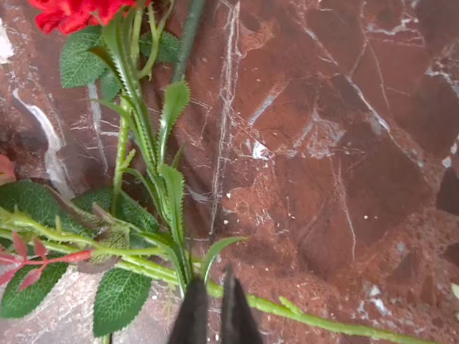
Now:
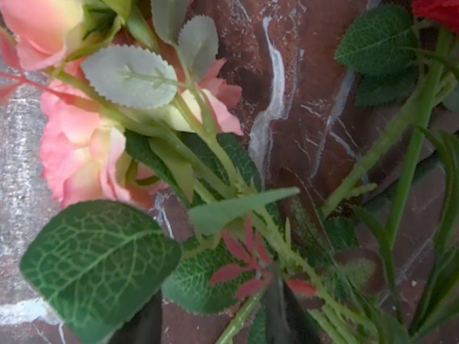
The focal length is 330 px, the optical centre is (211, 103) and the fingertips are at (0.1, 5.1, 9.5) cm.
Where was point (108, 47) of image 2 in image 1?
out of view
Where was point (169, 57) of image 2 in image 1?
out of view
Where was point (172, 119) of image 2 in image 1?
out of view
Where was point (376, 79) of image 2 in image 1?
[103, 78]
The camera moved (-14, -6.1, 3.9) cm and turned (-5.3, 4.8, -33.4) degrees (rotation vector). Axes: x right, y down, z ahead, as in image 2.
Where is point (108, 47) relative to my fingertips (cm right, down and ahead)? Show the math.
In image 1: out of view, so can't triangulate
Depth ≈ 10.4 cm
Right of the camera ≈ -3.3 cm
Down from the camera ≈ -1.6 cm
From the fingertips = (right, down, depth) − fingertips = (-3.3, -1.6, 10.4) − (0.1, 5.1, 9.5) = (-3.4, -6.7, 0.9) cm
If I closed now, would that point be between the fingertips? no
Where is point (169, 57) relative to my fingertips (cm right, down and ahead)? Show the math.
In image 1: out of view, so can't triangulate
Depth ≈ 11.1 cm
Right of the camera = (x − centre x) × depth / focal length = (169 − 211) × 11.1 / 330 = -1.4 cm
Down from the camera = (y − centre y) × depth / focal length = (57 − 103) × 11.1 / 330 = -1.5 cm
From the fingertips = (right, down, depth) − fingertips = (-1.4, -1.5, 11.1) − (0.1, 5.1, 9.5) = (-1.5, -6.6, 1.6) cm
If I closed now, would that point be between the fingertips? no
